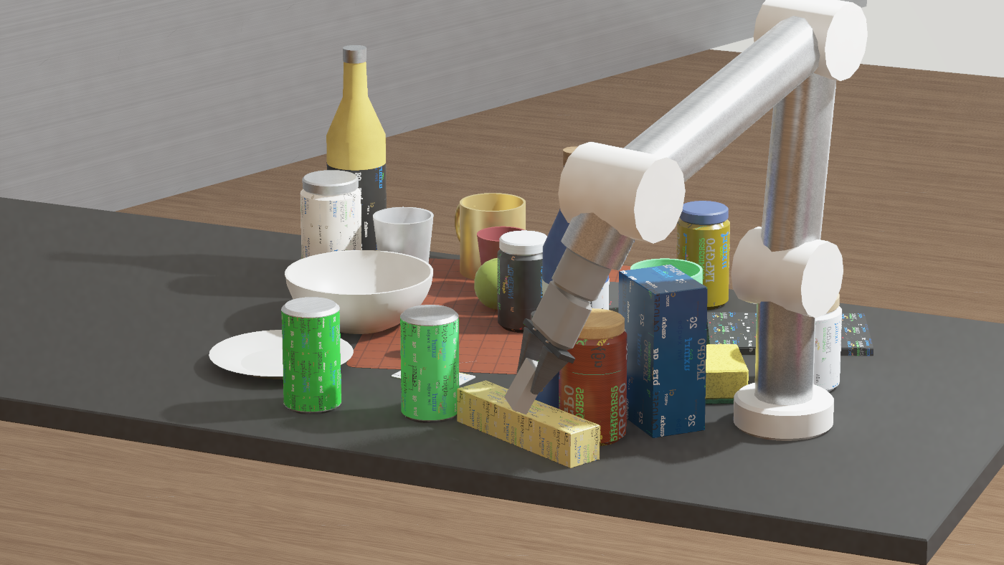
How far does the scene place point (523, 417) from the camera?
136.87 inches

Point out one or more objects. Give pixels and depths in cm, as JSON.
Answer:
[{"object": "bowl", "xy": [363, 285], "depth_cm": 396.5}, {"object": "jar", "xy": [330, 213], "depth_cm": 396.4}]

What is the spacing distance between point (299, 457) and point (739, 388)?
1.689 feet

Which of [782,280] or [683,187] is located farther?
[782,280]

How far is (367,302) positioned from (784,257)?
583mm

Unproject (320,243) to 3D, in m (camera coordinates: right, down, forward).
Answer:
(-0.229, -0.049, 3.978)

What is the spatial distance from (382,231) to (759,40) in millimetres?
756

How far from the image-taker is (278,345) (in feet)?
12.484

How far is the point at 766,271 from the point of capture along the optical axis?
3473 mm

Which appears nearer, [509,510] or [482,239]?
[482,239]

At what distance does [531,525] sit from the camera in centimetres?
529.1

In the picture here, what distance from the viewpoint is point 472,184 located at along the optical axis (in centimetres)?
728.0

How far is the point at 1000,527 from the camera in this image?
207.95 inches

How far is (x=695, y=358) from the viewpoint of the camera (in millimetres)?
3512

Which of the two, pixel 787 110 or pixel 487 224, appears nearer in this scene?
pixel 787 110

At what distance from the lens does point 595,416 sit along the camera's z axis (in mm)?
3478

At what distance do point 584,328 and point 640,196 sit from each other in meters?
0.417

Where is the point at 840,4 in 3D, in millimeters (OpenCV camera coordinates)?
(365, -300, 3408)
